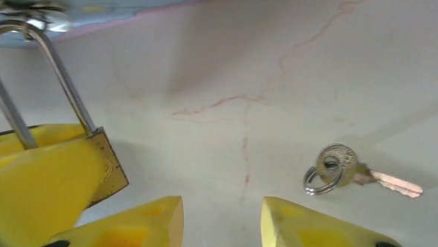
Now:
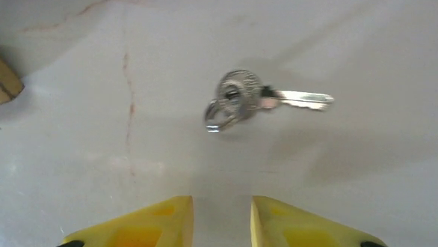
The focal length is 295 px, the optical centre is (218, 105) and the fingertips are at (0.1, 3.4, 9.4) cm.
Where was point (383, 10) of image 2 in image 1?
out of view
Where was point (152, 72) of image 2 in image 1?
[265, 150]
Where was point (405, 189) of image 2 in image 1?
out of view
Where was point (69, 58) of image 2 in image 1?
[202, 136]
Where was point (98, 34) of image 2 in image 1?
[225, 121]
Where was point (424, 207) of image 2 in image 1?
out of view
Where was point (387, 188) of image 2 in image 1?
out of view
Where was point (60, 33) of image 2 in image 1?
[198, 118]
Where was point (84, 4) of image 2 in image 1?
[217, 99]
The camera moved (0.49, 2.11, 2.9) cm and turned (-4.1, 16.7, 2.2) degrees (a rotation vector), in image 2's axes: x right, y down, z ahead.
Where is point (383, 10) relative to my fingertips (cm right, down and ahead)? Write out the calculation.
Same point in image 1: out of view, so can't triangulate
Depth ≈ 8.1 cm
Right of the camera = (x − centre x) × depth / focal length = (383 − 218) × 8.1 / 295 = 4.5 cm
Down from the camera = (y − centre y) × depth / focal length = (10 − 105) × 8.1 / 295 = -2.6 cm
From the fingertips = (right, down, depth) − fingertips = (4.5, -2.6, 8.1) − (0.1, 3.4, 9.4) = (4.4, -6.0, -1.3) cm
Between the fingers? no
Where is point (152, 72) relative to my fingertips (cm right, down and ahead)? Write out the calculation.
Same point in image 1: (265, 150)
Lens distortion: small
Without the rotation = (265, 150) rotated by (4.1, -16.7, -2.2) degrees = (180, 128)
Shift in y = 128 − 72 = 56 px
Pixels from centre = 128 − 105 = 23 px
Depth = (focal length × move down − pixels from centre × move ahead) / shift = (295 × 2.11 − 23 × 2.9) / 56 = (622.45 − 66.7) / 56 = 555.75 / 56 = 9.9 cm
Right of the camera = (x − centre x) × depth / focal length = (152 − 218) × 9.9 / 295 = -2.2 cm
Down from the camera = (y − centre y) × depth / focal length = (72 − 105) × 9.9 / 295 = -1.1 cm
From the fingertips = (right, down, depth) − fingertips = (-2.2, -1.1, 9.9) − (0.1, 3.4, 9.4) = (-2.3, -4.5, 0.5) cm
Between the fingers? no
